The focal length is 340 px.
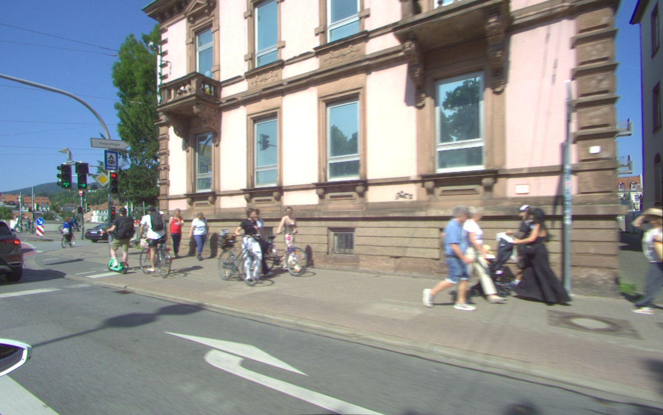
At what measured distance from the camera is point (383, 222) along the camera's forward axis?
355 inches

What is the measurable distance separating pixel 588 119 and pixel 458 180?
2659 millimetres

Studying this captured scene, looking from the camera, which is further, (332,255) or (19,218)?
(19,218)

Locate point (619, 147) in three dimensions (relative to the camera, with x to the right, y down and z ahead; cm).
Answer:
(555, -123, 654)

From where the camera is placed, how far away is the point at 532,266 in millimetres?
6056

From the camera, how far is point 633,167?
40446 mm

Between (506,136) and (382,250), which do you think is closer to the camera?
(506,136)

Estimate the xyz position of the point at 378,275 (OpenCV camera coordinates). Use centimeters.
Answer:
(119, 151, 862)

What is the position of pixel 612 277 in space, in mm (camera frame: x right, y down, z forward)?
(5363, 1172, 6479)

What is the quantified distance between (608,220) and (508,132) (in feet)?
8.33

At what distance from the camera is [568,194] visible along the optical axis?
6.35 meters

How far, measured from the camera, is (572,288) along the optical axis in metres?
6.40

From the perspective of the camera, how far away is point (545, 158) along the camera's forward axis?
7174 millimetres

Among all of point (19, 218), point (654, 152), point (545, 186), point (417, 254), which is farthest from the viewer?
point (19, 218)

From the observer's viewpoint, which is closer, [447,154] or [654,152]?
[447,154]

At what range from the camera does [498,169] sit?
752 cm

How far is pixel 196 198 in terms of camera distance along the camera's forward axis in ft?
44.2

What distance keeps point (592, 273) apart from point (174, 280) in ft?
29.7

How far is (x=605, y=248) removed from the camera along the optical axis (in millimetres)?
6526

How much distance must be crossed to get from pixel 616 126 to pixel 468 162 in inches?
111

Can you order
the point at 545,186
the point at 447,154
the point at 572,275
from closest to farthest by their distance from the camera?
the point at 572,275 → the point at 545,186 → the point at 447,154

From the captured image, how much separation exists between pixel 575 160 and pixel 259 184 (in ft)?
29.3

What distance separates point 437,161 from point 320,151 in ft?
11.5
